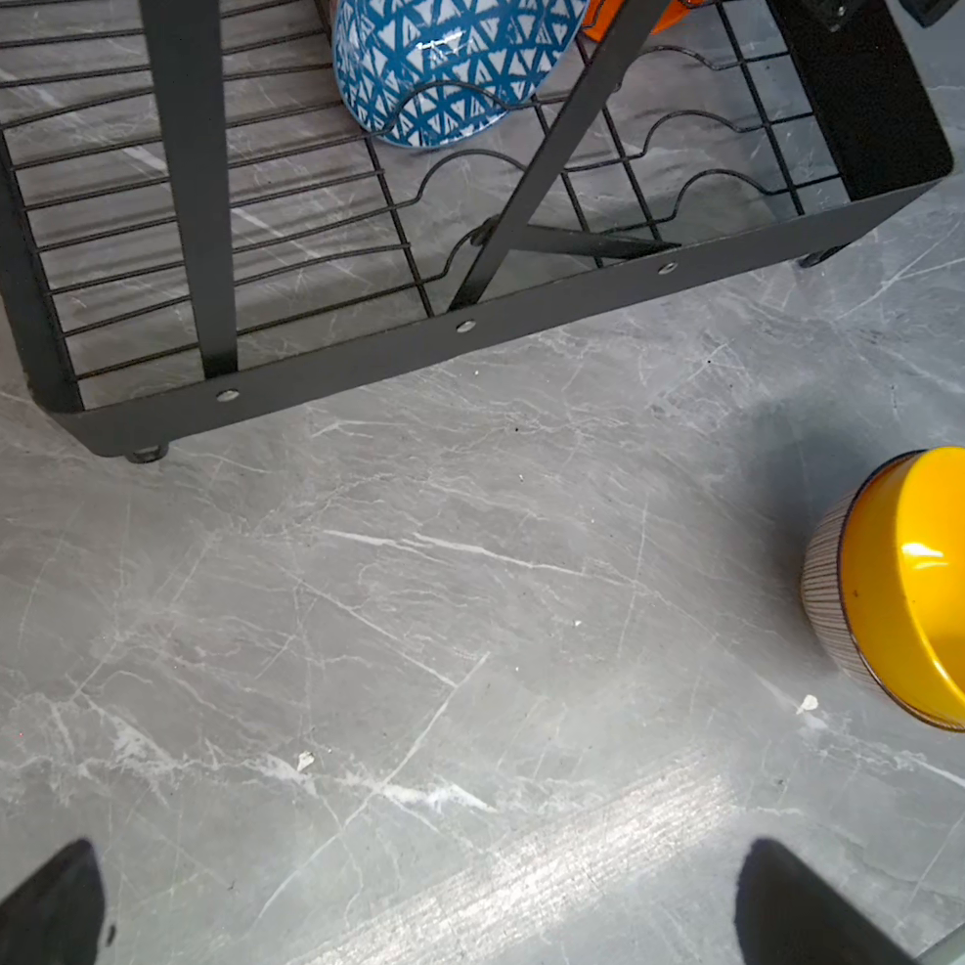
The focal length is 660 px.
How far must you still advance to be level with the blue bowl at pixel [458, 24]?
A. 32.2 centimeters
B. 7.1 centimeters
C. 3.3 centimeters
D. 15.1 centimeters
A
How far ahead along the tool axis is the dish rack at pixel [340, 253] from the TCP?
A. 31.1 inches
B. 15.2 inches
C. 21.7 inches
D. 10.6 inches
D
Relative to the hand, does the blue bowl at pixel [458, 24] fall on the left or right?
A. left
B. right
B
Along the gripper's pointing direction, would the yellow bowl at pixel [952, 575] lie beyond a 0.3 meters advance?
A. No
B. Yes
A
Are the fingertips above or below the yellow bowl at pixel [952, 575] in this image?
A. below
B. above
A
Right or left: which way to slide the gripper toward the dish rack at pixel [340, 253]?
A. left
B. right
A
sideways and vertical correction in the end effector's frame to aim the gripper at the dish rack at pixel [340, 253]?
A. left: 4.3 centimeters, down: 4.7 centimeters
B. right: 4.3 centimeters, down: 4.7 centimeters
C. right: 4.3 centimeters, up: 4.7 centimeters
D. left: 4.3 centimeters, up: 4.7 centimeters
D
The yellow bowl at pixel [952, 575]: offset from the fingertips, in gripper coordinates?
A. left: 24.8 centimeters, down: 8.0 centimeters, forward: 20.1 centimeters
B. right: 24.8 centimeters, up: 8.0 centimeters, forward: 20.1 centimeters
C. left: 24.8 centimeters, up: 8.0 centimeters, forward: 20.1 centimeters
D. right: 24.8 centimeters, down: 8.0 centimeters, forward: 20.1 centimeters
D
